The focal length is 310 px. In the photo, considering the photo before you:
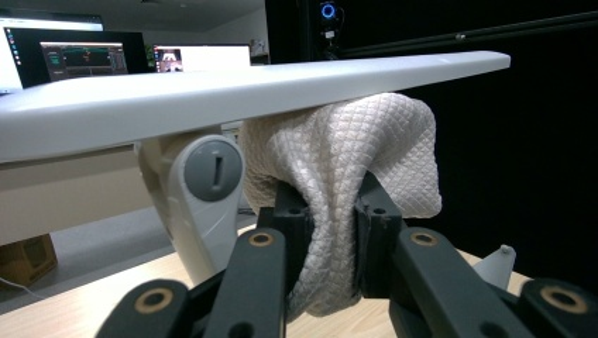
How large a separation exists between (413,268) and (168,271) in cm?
53.8

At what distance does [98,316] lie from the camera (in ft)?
1.382

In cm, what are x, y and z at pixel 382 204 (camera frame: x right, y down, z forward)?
(2.3, 1.0, 8.2)

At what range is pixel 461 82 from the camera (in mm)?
1094

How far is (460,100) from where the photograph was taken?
110.8 cm

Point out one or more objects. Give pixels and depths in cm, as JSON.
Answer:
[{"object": "white cloth", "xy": [346, 162], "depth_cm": 8.5}]

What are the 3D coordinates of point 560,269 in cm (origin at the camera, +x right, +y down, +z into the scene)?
(86.5, 33.2, 99.6)

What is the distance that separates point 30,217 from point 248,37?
19.544 ft

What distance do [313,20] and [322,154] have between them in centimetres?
155.6

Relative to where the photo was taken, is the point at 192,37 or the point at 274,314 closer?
the point at 274,314

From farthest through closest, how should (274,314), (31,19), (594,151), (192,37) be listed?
(192,37) → (31,19) → (594,151) → (274,314)

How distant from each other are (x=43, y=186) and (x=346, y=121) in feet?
5.580

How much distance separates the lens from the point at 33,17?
422.3 cm

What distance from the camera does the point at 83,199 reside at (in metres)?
1.452

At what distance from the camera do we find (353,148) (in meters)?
0.086

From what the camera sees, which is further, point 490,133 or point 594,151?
point 490,133

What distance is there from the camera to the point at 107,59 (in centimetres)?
169.5

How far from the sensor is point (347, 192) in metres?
0.085
